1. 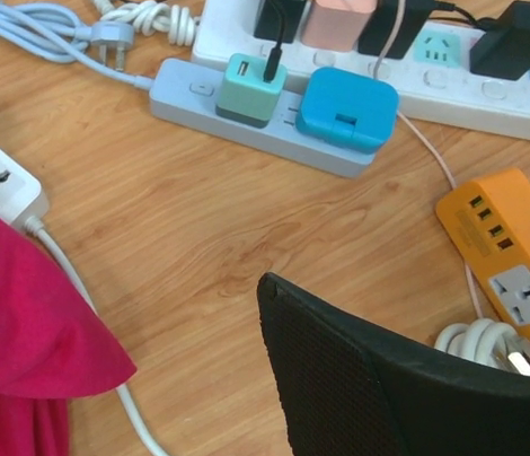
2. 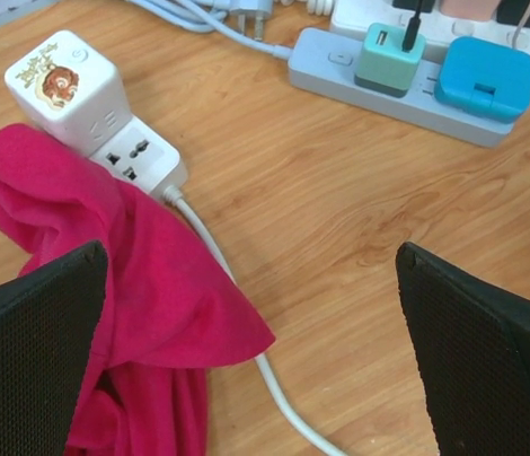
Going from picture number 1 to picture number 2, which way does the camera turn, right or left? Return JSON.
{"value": "left"}
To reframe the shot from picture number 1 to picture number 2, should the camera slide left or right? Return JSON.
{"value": "left"}
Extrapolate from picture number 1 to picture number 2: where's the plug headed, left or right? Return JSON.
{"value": "right"}
